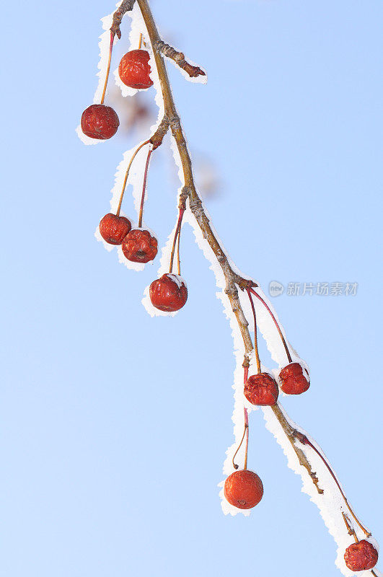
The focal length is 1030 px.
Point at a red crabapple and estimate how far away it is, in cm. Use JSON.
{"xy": [244, 489], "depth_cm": 31.1}
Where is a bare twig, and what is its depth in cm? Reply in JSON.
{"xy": [178, 58], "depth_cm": 28.0}
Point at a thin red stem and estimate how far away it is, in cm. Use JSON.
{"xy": [254, 332], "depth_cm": 28.2}
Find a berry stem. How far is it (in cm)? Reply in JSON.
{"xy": [319, 454], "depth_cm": 28.8}
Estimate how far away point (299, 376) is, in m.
0.294
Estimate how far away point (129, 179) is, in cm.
30.4
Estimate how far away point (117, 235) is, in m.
0.304
